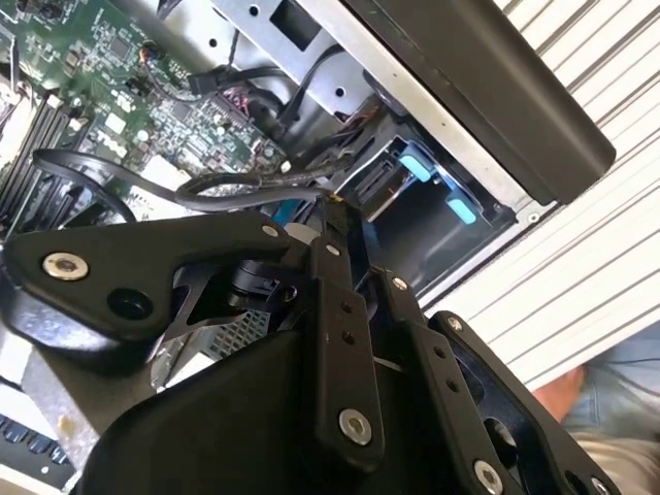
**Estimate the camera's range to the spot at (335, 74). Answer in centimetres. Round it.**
about 22 cm

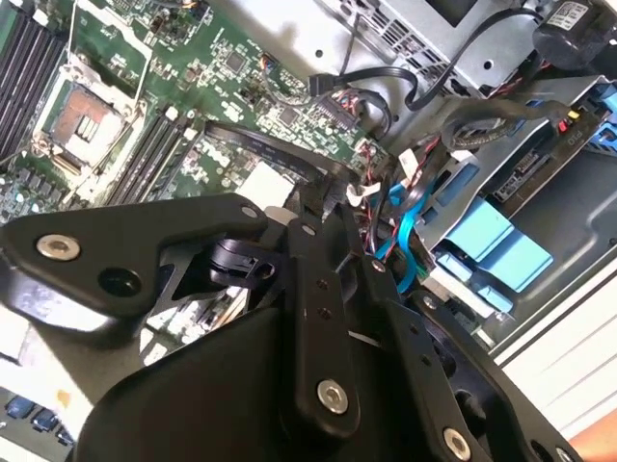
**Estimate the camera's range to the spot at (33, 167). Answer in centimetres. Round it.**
about 34 cm

